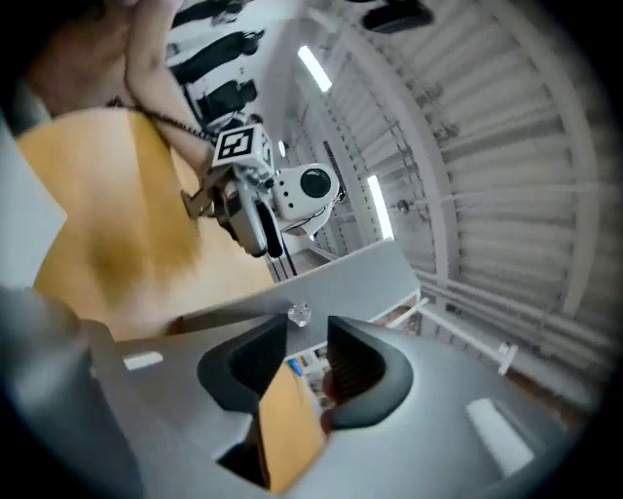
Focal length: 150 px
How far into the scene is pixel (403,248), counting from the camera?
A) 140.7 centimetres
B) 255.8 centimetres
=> B
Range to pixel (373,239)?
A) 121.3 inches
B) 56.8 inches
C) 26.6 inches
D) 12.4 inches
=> A
